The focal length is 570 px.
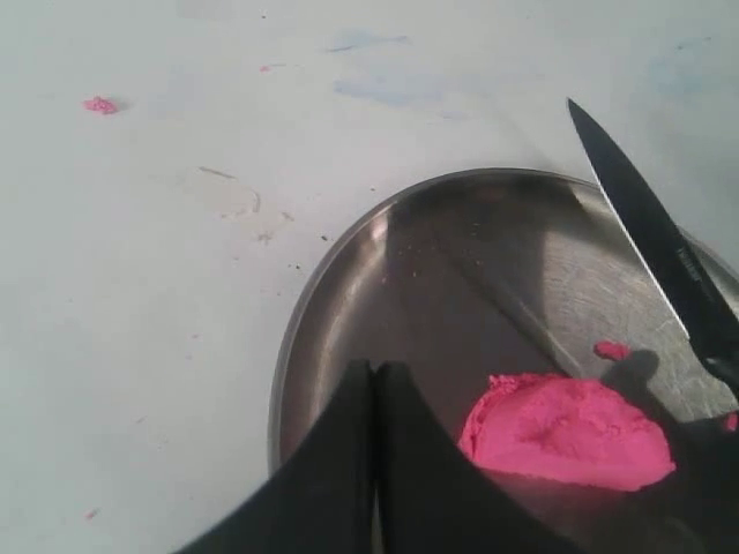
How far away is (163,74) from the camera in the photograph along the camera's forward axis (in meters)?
0.278

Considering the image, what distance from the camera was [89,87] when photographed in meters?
0.263

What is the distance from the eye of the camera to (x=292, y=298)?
0.234 metres

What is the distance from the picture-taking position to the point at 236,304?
0.227 m

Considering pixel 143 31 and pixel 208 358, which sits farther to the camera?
pixel 143 31

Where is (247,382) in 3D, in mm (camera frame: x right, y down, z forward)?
(-45, 49, 212)

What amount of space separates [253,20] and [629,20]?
28.2cm

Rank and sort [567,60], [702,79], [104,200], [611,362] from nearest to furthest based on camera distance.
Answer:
[104,200], [611,362], [567,60], [702,79]

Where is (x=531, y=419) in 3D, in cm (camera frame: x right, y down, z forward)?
(5.8, 6.0, 20.4)

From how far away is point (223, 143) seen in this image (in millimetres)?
266

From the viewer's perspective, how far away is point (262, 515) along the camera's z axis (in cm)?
6.6

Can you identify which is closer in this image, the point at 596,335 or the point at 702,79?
the point at 596,335

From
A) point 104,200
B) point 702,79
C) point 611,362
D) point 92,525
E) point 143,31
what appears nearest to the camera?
point 92,525

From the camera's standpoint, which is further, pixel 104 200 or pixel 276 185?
pixel 276 185

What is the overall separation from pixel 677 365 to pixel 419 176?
15.1cm

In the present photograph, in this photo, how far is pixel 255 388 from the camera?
21.2 cm

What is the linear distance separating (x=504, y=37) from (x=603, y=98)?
7.5cm

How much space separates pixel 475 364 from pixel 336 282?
0.224ft

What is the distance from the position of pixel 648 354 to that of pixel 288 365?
0.558ft

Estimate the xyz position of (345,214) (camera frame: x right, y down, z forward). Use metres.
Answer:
(-0.011, -0.017, 0.263)

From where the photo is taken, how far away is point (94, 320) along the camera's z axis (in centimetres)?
20.9

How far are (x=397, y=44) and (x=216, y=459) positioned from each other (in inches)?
9.88

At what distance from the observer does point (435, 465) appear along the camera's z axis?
0.255ft
